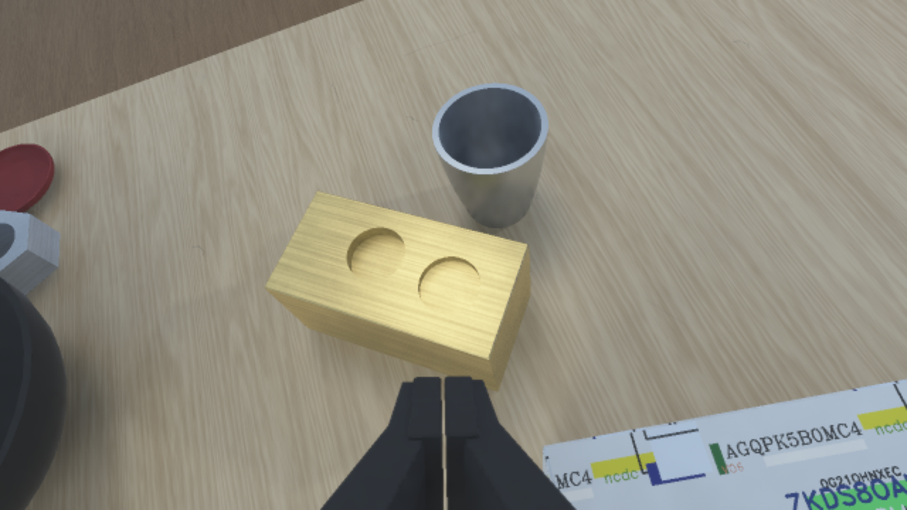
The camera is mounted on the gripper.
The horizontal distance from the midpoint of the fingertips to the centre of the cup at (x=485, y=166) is 0.119 m.
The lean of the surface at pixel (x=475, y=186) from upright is 5 deg.
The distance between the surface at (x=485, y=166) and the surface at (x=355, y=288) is 0.099 m.
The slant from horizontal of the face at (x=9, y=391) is 4 deg.
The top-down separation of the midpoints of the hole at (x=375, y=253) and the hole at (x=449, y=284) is 0.032 m.
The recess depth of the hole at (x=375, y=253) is 0.006 m.
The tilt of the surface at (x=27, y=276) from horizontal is 90 deg.
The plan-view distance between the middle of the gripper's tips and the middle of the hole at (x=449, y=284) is 0.053 m.
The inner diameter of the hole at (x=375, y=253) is 0.023 m.
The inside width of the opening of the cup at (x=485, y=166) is 0.041 m.
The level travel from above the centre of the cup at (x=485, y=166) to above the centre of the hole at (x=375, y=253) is 0.068 m.
